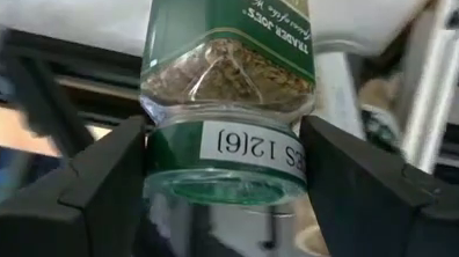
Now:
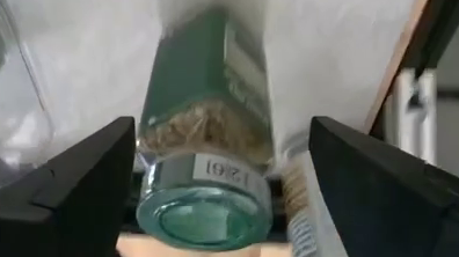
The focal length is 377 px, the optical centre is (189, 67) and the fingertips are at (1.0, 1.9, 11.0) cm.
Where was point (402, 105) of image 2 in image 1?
[439, 19]
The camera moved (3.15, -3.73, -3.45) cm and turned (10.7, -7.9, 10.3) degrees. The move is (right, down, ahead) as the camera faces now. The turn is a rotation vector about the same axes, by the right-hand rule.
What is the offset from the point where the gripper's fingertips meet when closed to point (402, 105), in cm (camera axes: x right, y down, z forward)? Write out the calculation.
Same point in image 1: (439, 19)
Lens distortion: small
With the camera's turn undone = (439, 19) rotated by (-10.7, 7.9, -10.3) degrees = (508, 35)
Shift in x = 508 - 402 = 106 px
Pixels from centre = 508 - 189 = 319 px
Depth = (focal length * move right - pixels from centre * move ahead) / shift = (377 * 3.15 - 319 * (-3.45)) / 106 = (1187.55 - (-1100.55)) / 106 = 2288.1 / 106 = 21.6 cm
Right of the camera = (x - centre x) * depth / focal length = (402 - 189) * 21.6 / 377 = 12.2 cm
Down from the camera = (y - centre y) * depth / focal length = (105 - 67) * 21.6 / 377 = 2.2 cm
Offset = (right, down, depth) - fingertips = (12.2, 2.2, 21.6) - (1.0, 1.9, 11.0) = (11.2, 0.3, 10.6) cm
Between the fingers? no
